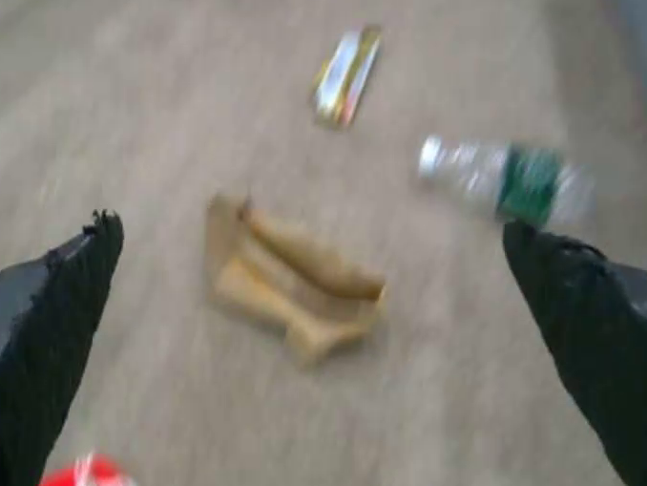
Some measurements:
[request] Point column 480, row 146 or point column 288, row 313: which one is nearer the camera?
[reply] point column 288, row 313
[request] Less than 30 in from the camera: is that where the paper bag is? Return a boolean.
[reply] true
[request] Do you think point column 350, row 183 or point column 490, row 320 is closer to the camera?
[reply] point column 490, row 320
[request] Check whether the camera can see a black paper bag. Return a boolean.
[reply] false
